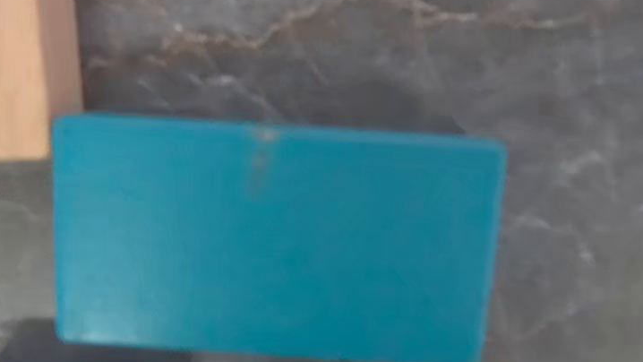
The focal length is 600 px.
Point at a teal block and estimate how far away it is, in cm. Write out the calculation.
Pixel: (235, 238)
Edge pixels: (56, 226), (495, 254)
Size in pixels = √((495 − 56)² + (254 − 226)²) = 440 px
Physical size ≈ 6.0 cm
Depth = focal length × physical size ÷ size in pixels = 600 × 6.0 ÷ 440 = 8.2 cm
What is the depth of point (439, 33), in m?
0.09
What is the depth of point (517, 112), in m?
0.09
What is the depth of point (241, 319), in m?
0.08
